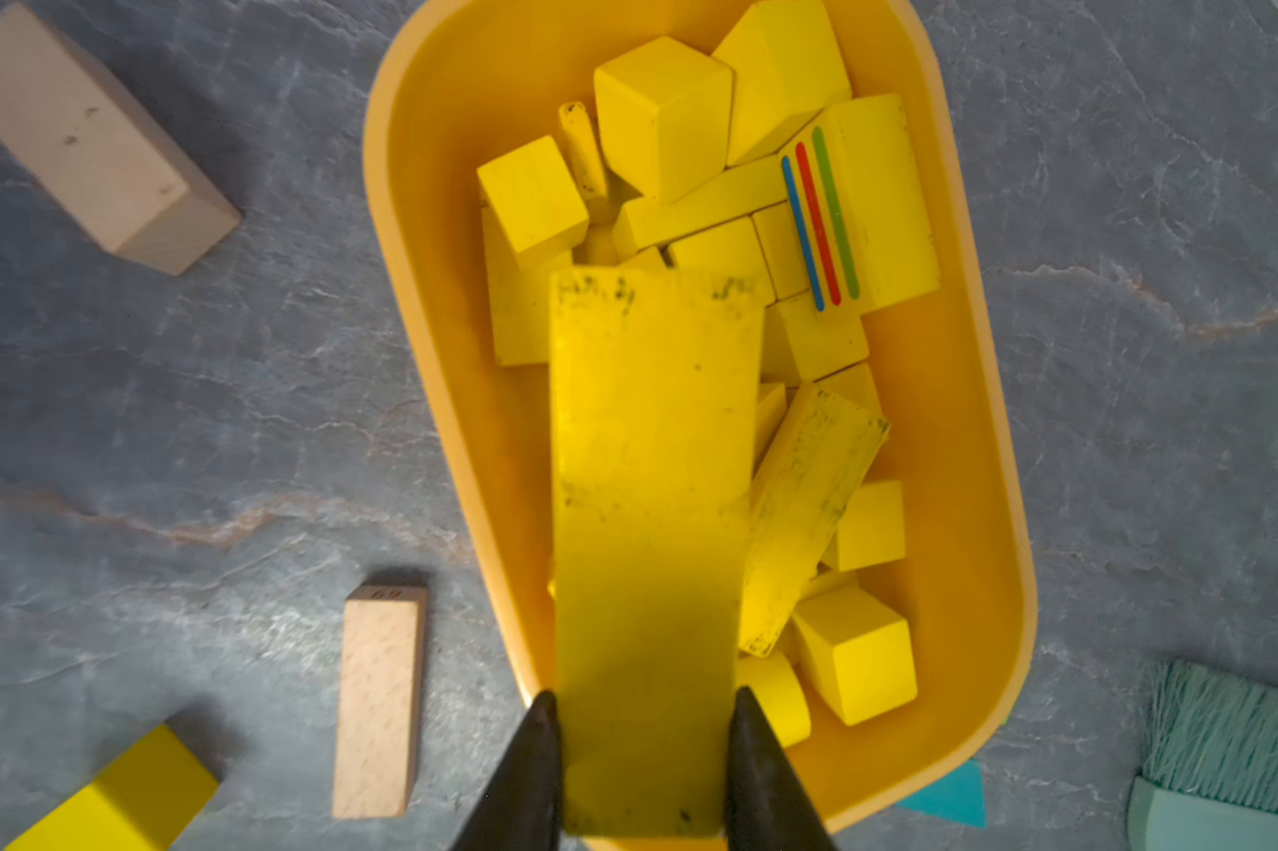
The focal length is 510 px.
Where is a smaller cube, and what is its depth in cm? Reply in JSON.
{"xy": [853, 635], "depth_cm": 18.1}
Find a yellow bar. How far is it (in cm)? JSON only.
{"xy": [654, 335], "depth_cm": 7.1}
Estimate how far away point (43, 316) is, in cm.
16.7
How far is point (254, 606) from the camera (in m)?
0.184
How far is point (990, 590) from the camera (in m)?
0.177
